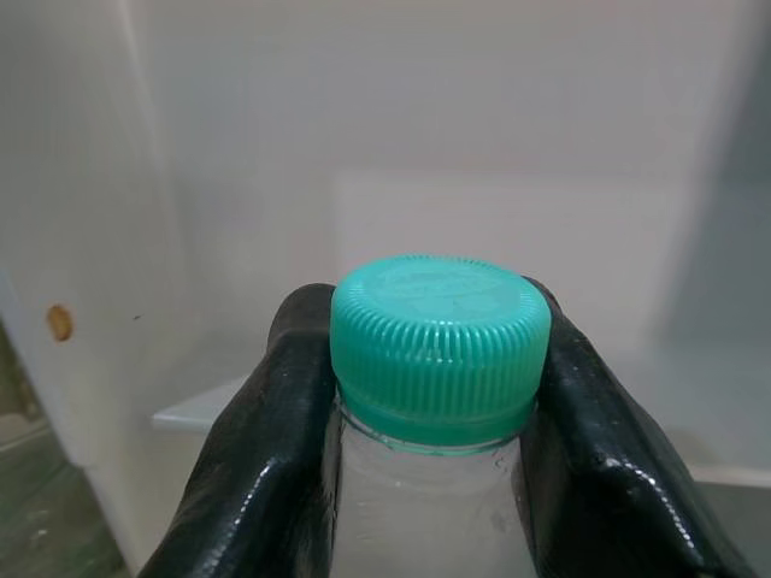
**Need depth of the teal ribbed cap from the camera. Report lengths in centimeters. Digits only.**
5.9

**Can you tell whether the teal ribbed cap is broader than 6.9 cm? True or false?**
false

